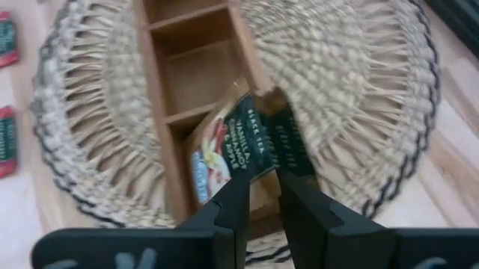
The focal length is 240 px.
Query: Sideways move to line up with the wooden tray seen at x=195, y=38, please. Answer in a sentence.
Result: The left/right displacement of the wooden tray seen at x=195, y=38 relative to the tool tip is 48 mm left.
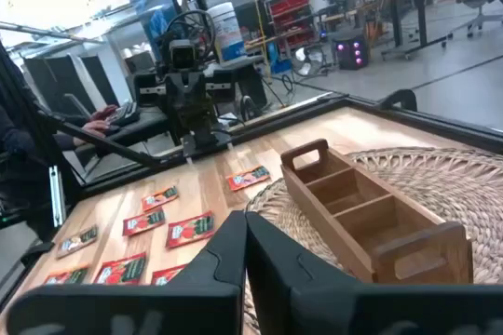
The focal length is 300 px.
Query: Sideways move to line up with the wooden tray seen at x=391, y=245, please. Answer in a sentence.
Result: The left/right displacement of the wooden tray seen at x=391, y=245 relative to the tool tip is 122 mm right.
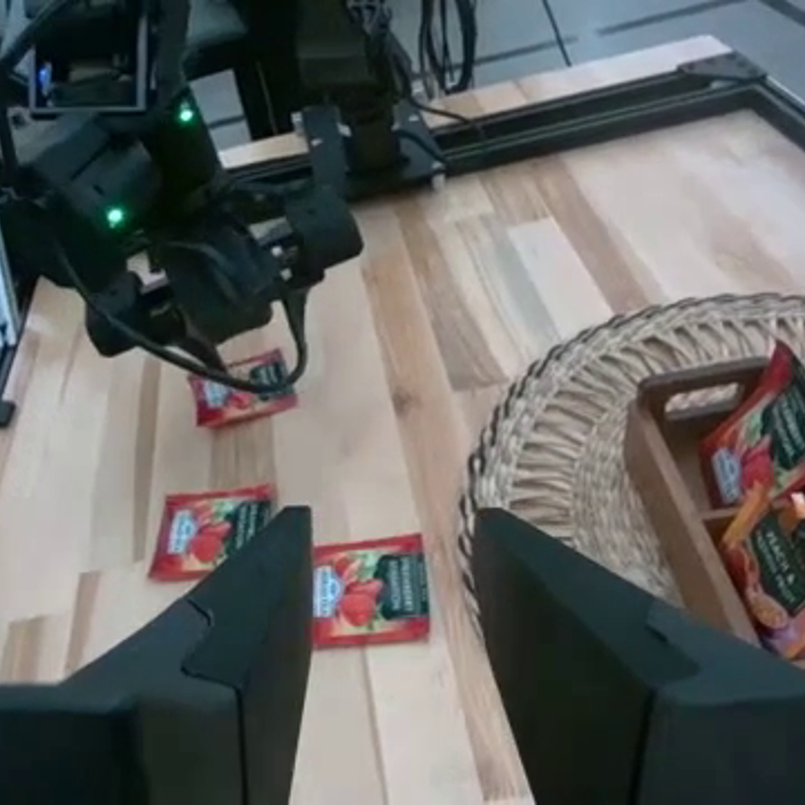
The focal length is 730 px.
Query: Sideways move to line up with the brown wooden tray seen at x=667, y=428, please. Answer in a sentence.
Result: The left/right displacement of the brown wooden tray seen at x=667, y=428 relative to the tool tip is 184 mm right.
